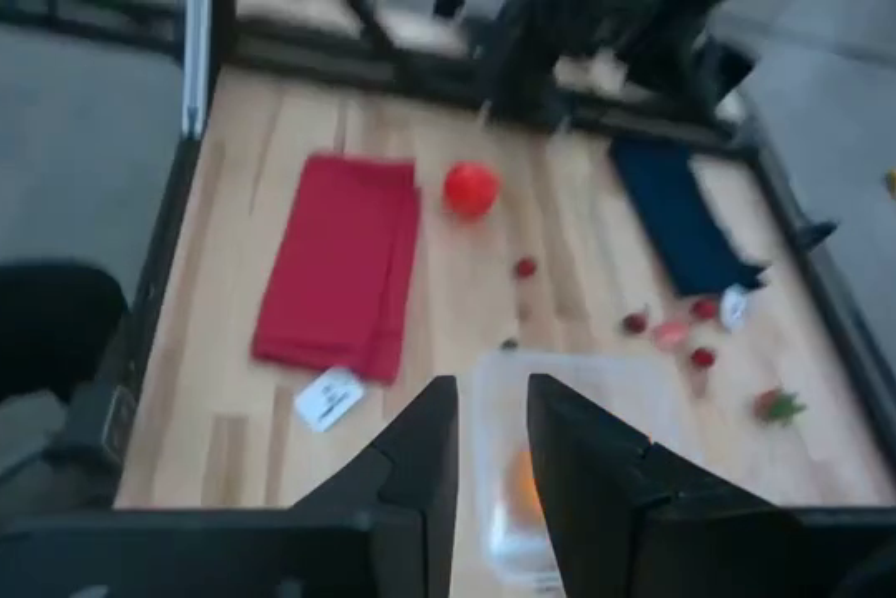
the white tag at pixel 334,391 longest dimension - 5 cm.
farther of the white tag at pixel 334,391 and the red strawberry at pixel 702,356 - The red strawberry.
gripper opening for the white tag at pixel 334,391 - 4 cm.
the small strawberry at pixel 777,407 range from camera - 54 cm.
